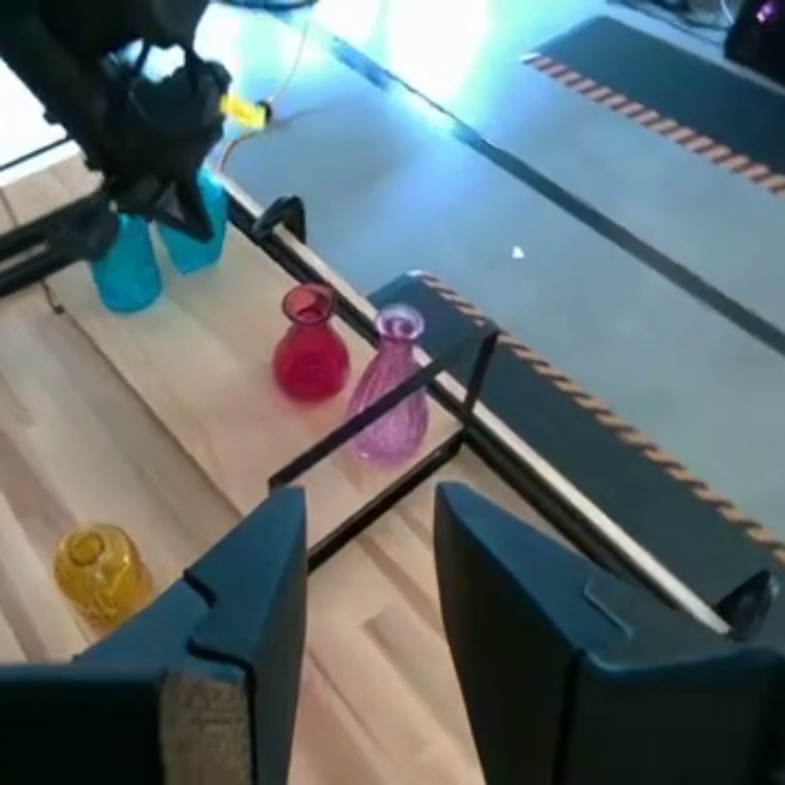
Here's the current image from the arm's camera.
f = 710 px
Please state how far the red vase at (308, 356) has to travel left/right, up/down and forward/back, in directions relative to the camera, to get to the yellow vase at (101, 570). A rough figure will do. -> left: 15 centimetres; down: 15 centimetres; back: 9 centimetres
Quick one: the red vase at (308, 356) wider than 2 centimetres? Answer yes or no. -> yes
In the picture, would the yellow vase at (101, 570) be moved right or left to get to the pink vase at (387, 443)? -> right
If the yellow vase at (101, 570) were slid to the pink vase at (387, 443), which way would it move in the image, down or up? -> up
